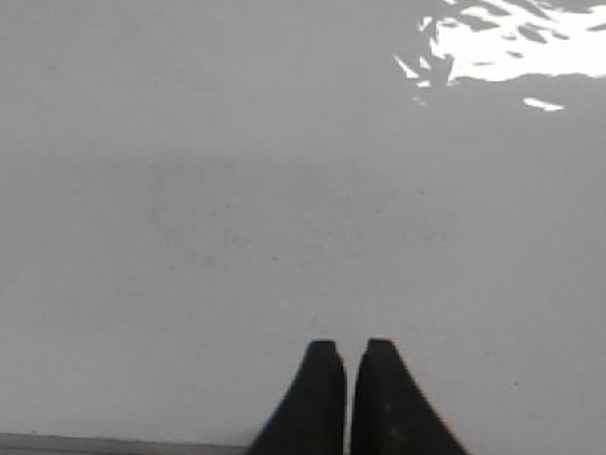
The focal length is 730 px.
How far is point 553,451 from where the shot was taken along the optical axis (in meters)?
0.15

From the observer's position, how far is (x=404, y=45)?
0.553 ft

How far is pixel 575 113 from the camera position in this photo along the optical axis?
16.2 centimetres

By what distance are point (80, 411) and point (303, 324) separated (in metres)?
0.05

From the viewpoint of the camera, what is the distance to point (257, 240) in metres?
0.16

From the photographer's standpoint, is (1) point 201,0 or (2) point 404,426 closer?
(2) point 404,426

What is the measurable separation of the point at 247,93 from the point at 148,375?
6.7cm

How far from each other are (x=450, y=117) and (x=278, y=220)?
0.05 metres

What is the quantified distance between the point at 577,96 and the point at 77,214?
0.12 m

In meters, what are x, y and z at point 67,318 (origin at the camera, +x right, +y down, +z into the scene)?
(-0.051, 0.020, 0.165)

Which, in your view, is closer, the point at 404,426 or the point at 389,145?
the point at 404,426

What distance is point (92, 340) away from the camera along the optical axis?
164 mm

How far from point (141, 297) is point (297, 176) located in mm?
44

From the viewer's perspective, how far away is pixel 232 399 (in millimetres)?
160

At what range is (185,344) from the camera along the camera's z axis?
16.2 centimetres

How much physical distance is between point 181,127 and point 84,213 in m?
0.03

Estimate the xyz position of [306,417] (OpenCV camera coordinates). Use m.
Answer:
(0.001, 0.023, 0.089)

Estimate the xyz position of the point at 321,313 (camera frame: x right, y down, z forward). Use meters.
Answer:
(0.004, 0.019, 0.161)

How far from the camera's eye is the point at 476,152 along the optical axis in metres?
0.16

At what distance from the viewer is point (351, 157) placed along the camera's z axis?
0.542 feet
